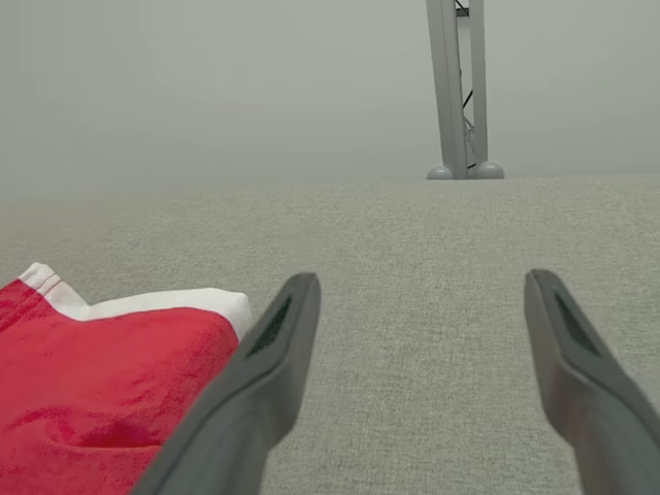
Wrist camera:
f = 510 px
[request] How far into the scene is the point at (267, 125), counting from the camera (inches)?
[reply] 30.6
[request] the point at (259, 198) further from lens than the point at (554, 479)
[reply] yes
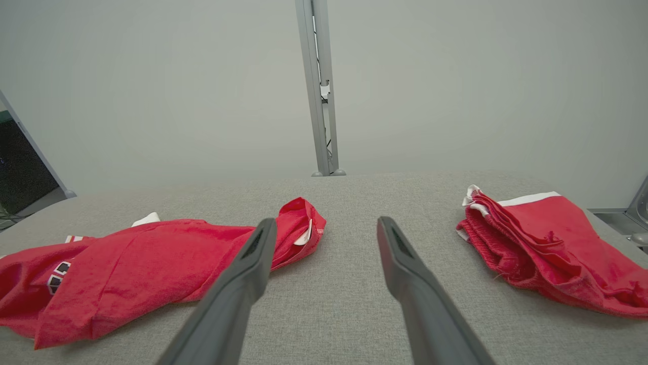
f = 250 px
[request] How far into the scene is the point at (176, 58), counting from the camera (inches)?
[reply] 25.6
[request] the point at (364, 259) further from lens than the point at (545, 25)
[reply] no
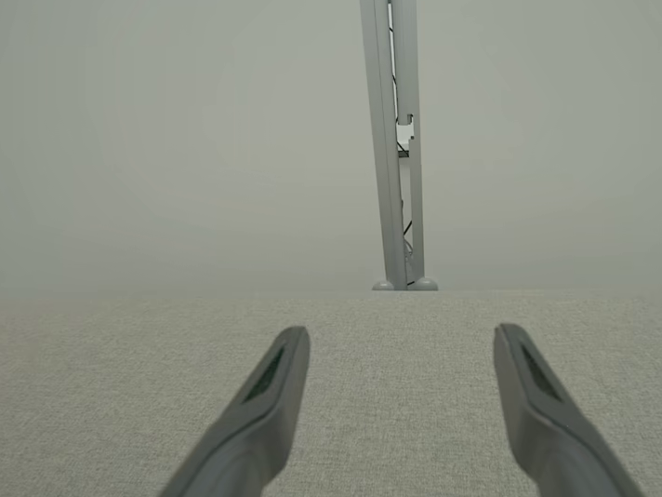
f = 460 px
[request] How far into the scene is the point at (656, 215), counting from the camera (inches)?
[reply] 24.8
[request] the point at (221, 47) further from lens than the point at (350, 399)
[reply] yes
